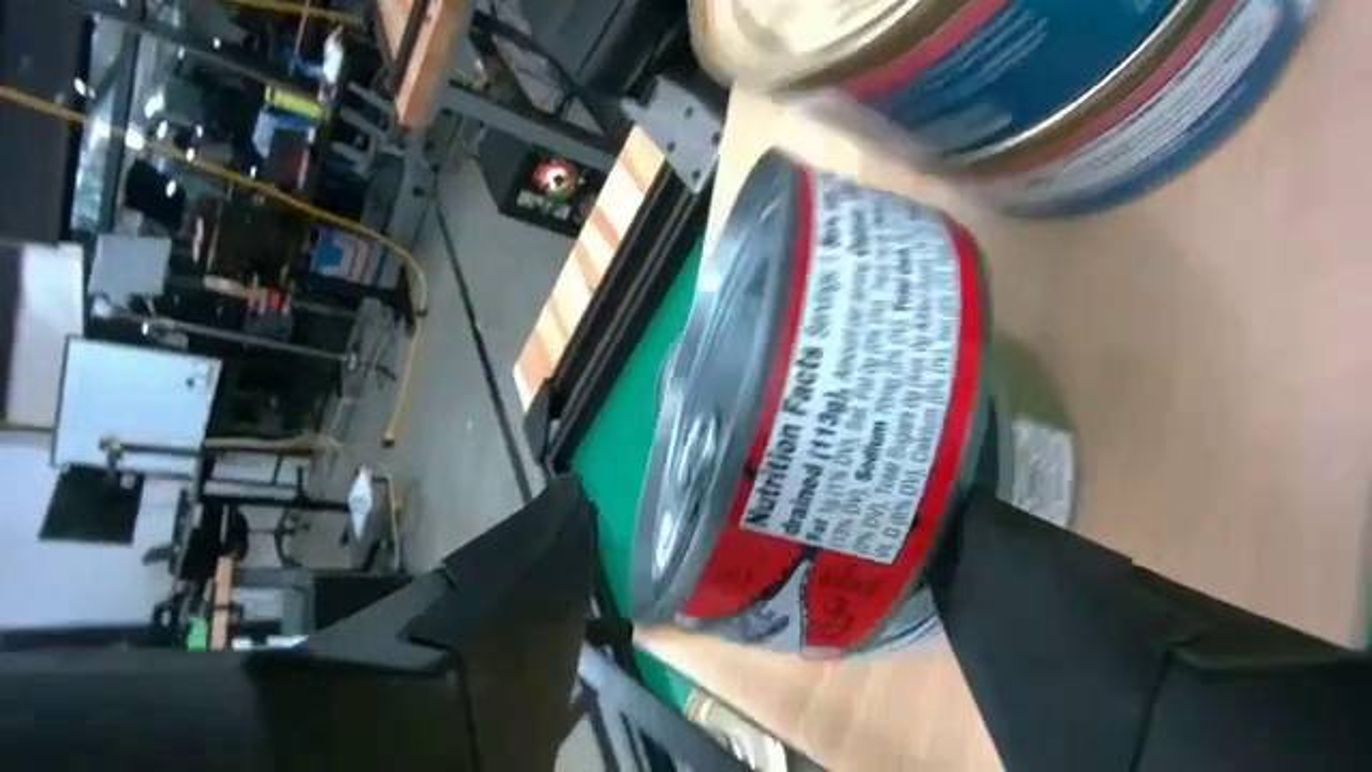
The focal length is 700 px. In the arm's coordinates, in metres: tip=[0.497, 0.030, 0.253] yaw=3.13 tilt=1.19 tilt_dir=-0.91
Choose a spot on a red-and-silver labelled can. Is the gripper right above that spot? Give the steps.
Red-and-silver labelled can: at (834, 429)
Going straight down, the gripper lands at: (756, 514)
Offset right in the picture ~ 0.024 m
Offset up in the picture ~ 0.004 m
Picture right, in the arm's axes = (cos(yaw), sin(yaw)) = (cos(3.13), sin(3.13)) = (-1.000, 0.012)
Picture up, in the arm's axes = (-sin(yaw), cos(yaw)) = (-0.012, -1.000)
Move = offset right * picture right + offset up * picture up = 0.024 * (-1.000, 0.012) + 0.004 * (-0.012, -1.000) = (-0.024, -0.004) m
Goal = tip + move = (0.497, 0.030) + (-0.024, -0.004) = (0.473, 0.026) m
Length of the move = sqrt((-0.024)**2 + (-0.004)**2) = 0.024 m
Lined up (within 0.02 m)? 0.024 >= 0.02, so no
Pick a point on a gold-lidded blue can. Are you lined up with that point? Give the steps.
Gold-lidded blue can: at (1008, 86)
Going straight down, the gripper lands at: (756, 514)
Offset right in the picture ~ 0.046 m
Offset up in the picture ~ 0.064 m
Picture right, in the arm's axes = (cos(yaw), sin(yaw)) = (cos(3.13), sin(3.13)) = (-1.000, 0.012)
Picture up, in the arm's axes = (-sin(yaw), cos(yaw)) = (-0.012, -1.000)
Move = offset right * picture right + offset up * picture up = 0.046 * (-1.000, 0.012) + 0.064 * (-0.012, -1.000) = (-0.047, -0.063) m
Goal = tip + move = (0.497, 0.030) + (-0.047, -0.063) = (0.450, -0.033) m
Length of the move = sqrt((-0.047)**2 + (-0.063)**2) = 0.079 m
Lined up (within 0.02 m)? 0.079 >= 0.02, so no
